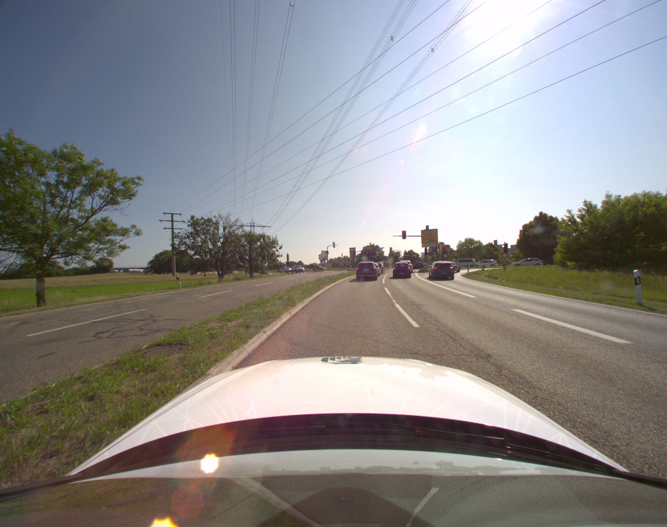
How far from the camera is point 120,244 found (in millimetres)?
13217

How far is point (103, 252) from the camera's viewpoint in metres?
13.3

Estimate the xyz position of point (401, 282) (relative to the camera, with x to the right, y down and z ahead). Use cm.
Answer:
(451, 145, 1778)

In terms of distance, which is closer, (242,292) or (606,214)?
(242,292)

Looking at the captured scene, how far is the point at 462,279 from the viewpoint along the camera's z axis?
19710 mm

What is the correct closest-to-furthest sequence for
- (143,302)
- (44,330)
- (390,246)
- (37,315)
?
(44,330) → (37,315) → (143,302) → (390,246)

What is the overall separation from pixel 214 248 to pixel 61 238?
48.1 ft

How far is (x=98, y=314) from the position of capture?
7.74 meters

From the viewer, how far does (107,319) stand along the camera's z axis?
7045 mm

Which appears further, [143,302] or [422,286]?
[422,286]

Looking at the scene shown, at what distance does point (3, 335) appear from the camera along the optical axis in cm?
558

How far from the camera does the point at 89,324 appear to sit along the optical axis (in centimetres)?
648

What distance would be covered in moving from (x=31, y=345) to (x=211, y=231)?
76.4 ft

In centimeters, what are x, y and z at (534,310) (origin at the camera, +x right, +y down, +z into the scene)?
(585, 142, 742)

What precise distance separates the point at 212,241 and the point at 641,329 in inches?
1052

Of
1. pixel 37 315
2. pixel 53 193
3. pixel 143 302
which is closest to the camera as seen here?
pixel 37 315

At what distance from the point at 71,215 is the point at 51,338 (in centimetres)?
1046

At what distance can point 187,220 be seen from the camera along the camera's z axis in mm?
23261

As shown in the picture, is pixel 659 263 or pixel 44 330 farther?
pixel 659 263

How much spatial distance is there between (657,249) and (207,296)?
1391 inches

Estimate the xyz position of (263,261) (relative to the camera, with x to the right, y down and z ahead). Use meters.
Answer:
(-8.93, -0.01, 29.92)

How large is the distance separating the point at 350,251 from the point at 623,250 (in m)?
52.4

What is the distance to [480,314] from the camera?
6884 mm
